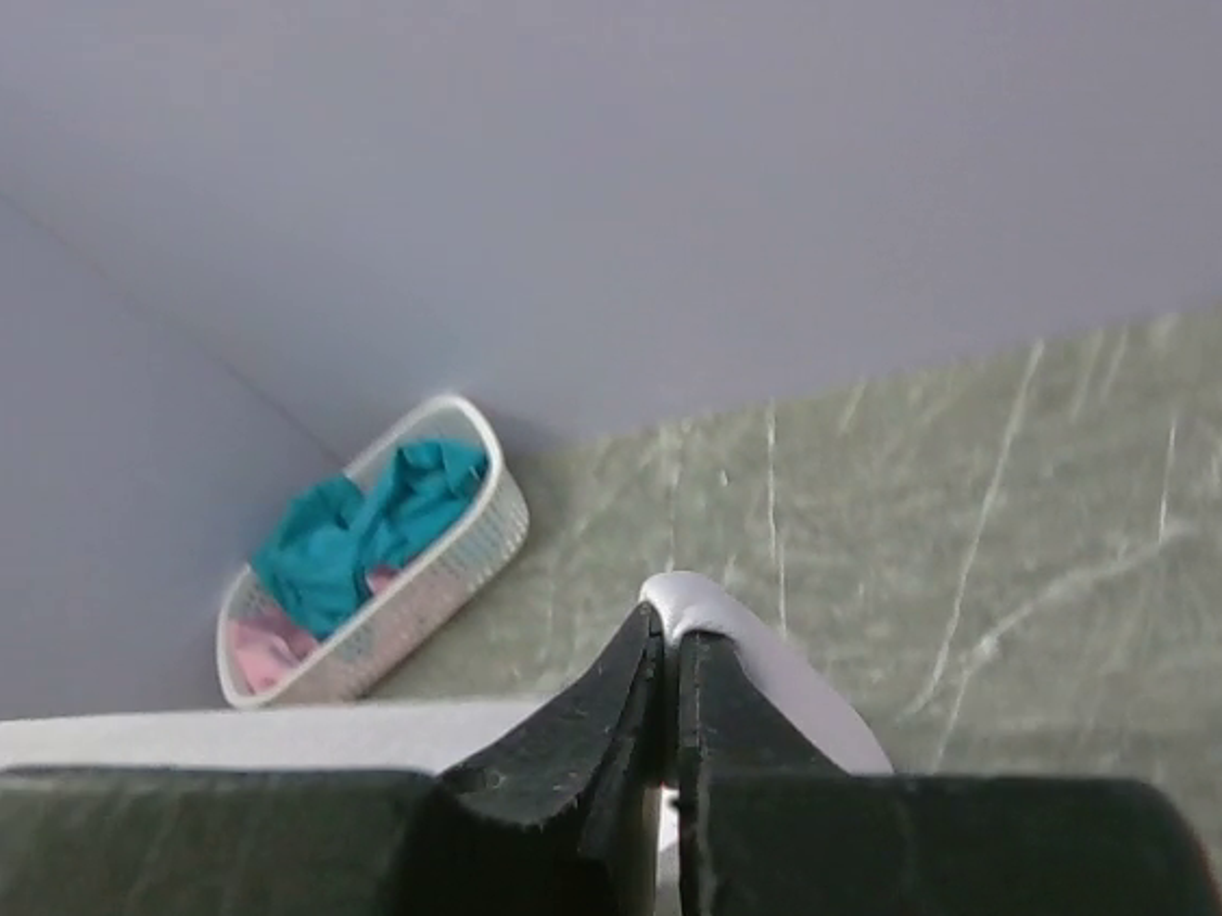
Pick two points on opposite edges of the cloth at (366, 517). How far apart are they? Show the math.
Actual size ~ 25.1 cm
Edge pixels: (276, 600), (451, 441)
Size in the image = sqrt((451 - 276)**2 + (600 - 441)**2) = 236 px
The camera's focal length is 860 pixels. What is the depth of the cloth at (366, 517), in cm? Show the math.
Distance = focal length * actual size / size in the image = 860 * 25.1 / 236 = 91.5 cm
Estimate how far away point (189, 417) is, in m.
0.92
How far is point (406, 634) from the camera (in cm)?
81.9
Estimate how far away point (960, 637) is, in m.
0.57
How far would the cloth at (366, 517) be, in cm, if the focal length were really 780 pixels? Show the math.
Distance = focal length * actual size / size in the image = 780 * 25.1 / 236 = 83.0 cm
